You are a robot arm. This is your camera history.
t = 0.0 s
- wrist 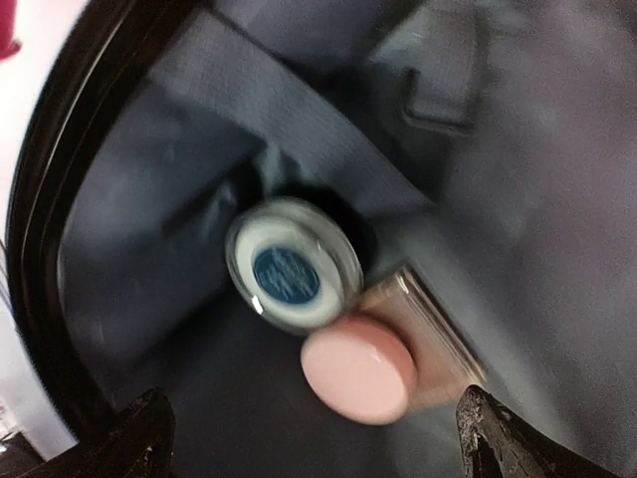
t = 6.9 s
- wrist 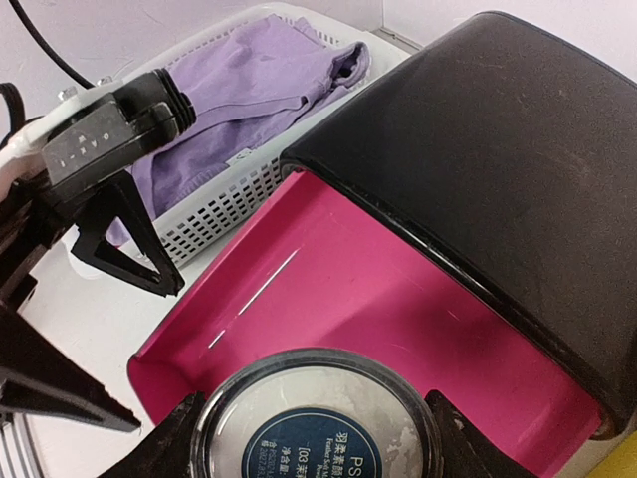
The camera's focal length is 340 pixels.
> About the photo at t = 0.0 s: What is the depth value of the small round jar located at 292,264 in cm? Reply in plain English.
14.5 centimeters from the camera.
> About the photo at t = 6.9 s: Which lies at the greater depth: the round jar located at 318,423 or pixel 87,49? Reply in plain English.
I'd go with pixel 87,49.
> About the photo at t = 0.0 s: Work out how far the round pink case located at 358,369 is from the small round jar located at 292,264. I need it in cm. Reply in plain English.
Around 5.6 centimeters.
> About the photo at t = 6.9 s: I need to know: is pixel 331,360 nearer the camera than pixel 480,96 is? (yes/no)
yes
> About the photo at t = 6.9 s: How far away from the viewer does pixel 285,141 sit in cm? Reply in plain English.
25.2 centimeters.
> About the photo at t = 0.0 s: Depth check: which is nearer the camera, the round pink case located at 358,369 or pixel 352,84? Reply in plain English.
The closer one is pixel 352,84.
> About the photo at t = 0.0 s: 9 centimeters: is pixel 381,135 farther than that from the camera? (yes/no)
yes
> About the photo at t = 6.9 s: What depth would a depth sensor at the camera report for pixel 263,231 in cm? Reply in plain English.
It's roughly 16.8 centimeters from the lens.
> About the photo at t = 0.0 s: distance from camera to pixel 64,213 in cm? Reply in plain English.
9.4 centimeters, roughly.
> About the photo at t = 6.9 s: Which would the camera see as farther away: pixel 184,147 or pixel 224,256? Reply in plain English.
Looks like pixel 184,147.
